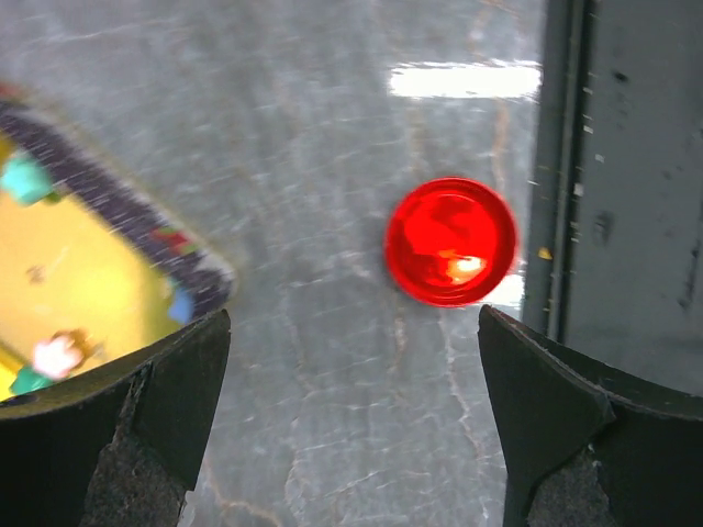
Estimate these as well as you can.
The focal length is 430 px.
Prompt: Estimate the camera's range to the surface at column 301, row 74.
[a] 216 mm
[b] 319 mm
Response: [a] 216 mm

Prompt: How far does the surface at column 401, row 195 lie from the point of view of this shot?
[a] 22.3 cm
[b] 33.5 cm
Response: [a] 22.3 cm

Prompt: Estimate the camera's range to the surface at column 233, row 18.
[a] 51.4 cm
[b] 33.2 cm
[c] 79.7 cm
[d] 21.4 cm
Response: [d] 21.4 cm

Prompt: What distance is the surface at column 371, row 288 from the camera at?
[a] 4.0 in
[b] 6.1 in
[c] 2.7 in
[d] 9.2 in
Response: [d] 9.2 in

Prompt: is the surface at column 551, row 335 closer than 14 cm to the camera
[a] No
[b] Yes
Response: [a] No

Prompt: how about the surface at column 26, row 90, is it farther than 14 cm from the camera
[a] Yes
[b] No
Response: [a] Yes

